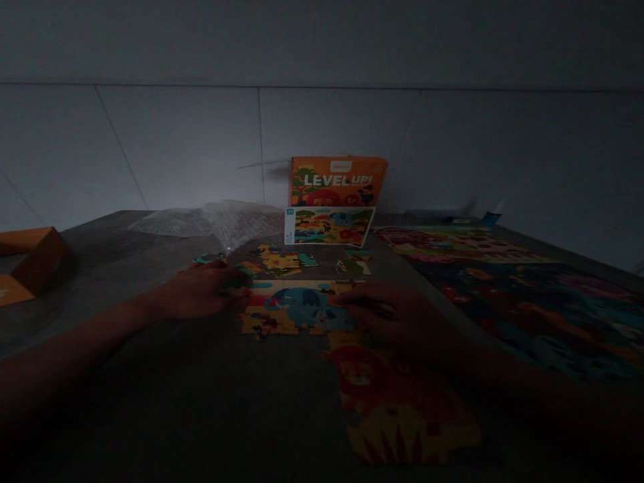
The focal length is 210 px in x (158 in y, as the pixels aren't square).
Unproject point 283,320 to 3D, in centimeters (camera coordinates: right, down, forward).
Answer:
(-4.9, 13.1, 25.9)

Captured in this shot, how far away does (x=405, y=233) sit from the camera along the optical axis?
592mm

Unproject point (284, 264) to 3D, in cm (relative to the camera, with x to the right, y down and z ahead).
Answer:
(-7.1, 5.6, 38.0)

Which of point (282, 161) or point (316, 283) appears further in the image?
point (282, 161)

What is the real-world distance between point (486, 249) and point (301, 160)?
487 mm

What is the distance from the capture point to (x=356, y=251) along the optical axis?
465mm

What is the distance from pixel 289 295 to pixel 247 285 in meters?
0.07

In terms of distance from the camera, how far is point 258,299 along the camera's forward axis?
290 mm

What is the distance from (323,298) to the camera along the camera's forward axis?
1.004 ft

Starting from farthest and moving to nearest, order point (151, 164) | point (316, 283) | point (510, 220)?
point (510, 220) > point (151, 164) > point (316, 283)

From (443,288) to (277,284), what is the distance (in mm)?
266

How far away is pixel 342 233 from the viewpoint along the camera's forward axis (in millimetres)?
473

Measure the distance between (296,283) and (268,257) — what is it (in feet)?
0.35

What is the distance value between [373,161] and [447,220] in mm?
412

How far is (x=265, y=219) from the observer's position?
1.544 ft

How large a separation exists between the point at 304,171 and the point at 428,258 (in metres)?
0.35

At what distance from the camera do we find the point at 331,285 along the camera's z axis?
0.34 m

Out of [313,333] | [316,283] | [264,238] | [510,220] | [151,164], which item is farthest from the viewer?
[510,220]

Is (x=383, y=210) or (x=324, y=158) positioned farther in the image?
(x=383, y=210)

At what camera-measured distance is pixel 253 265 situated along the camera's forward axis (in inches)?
14.45

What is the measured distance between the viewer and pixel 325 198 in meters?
0.48

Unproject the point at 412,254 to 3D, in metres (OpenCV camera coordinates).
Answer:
(0.185, 0.037, 0.473)

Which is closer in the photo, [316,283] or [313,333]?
[313,333]
